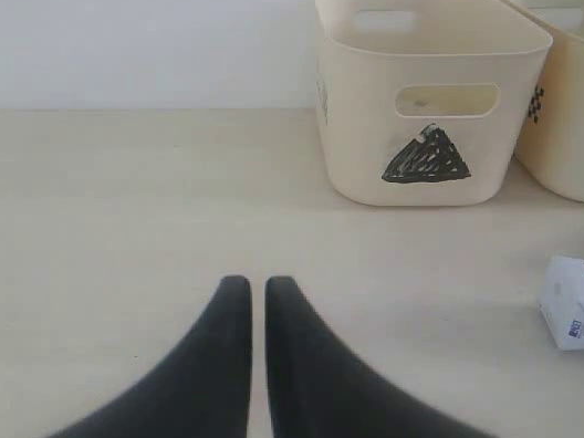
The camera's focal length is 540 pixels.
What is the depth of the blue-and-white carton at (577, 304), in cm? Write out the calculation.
Actual size: about 5.5 cm
Edge pixels: (577, 259), (577, 350)
Size in pixels = 350 - 259 = 91 px
Distance from the camera = focal length * actual size / size in pixels = 540 * 5.5 / 91 = 32.6 cm
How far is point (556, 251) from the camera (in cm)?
41.5
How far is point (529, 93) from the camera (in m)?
0.417
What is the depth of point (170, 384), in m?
0.072
